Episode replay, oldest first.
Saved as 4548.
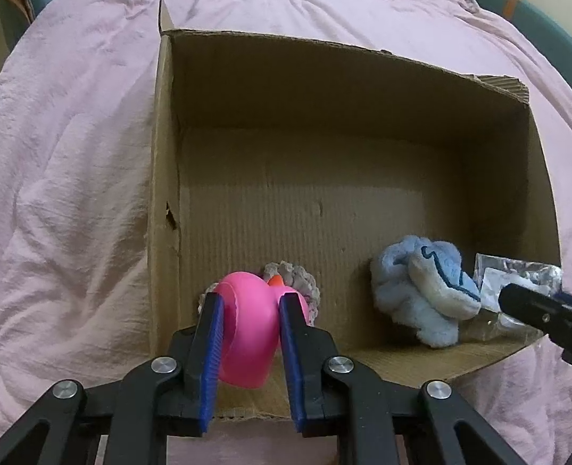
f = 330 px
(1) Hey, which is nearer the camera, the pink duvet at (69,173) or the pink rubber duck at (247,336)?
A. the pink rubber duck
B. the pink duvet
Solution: A. the pink rubber duck
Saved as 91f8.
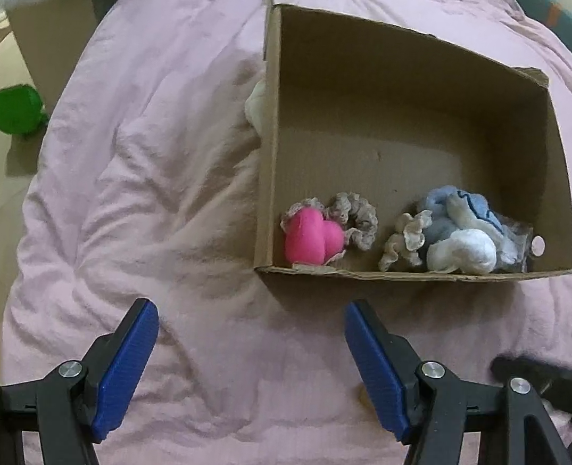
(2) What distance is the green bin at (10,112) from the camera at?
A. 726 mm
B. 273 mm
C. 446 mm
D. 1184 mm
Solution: A. 726 mm
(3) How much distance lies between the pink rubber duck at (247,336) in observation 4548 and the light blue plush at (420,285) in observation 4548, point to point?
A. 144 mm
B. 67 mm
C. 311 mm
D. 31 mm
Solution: A. 144 mm
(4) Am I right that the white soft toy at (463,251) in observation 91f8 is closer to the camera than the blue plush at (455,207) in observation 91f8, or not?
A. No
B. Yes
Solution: B. Yes
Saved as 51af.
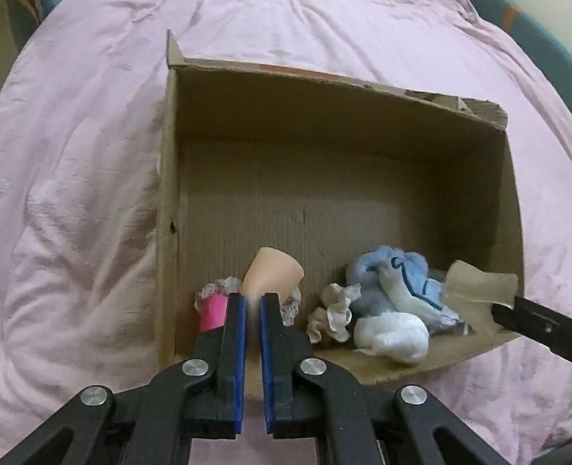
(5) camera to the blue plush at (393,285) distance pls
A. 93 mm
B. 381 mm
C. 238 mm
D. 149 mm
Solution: C. 238 mm
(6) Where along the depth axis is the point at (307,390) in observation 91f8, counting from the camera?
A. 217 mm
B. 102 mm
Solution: A. 217 mm
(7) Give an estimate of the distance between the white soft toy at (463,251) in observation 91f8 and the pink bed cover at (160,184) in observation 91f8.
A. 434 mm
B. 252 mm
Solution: B. 252 mm
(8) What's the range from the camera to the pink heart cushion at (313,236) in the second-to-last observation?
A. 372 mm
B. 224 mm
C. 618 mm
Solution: B. 224 mm
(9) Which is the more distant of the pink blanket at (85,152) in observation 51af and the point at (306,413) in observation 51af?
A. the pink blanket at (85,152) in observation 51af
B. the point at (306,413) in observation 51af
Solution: A. the pink blanket at (85,152) in observation 51af
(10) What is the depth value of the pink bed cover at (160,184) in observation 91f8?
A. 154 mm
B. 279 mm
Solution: B. 279 mm
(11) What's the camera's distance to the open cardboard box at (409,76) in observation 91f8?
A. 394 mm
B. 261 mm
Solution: B. 261 mm
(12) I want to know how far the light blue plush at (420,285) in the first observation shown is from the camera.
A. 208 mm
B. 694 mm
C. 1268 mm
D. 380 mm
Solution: A. 208 mm
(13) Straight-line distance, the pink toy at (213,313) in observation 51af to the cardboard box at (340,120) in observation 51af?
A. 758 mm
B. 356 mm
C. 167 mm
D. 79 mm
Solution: C. 167 mm
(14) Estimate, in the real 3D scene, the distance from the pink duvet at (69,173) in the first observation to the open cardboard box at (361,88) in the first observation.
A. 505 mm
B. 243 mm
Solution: B. 243 mm
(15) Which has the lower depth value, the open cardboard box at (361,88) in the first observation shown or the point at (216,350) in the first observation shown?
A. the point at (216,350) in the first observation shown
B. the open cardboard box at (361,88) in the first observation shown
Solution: A. the point at (216,350) in the first observation shown
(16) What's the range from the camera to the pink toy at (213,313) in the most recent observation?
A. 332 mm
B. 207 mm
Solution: B. 207 mm
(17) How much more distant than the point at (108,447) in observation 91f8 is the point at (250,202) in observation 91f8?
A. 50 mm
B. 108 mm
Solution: B. 108 mm
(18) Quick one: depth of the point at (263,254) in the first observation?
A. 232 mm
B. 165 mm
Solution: A. 232 mm
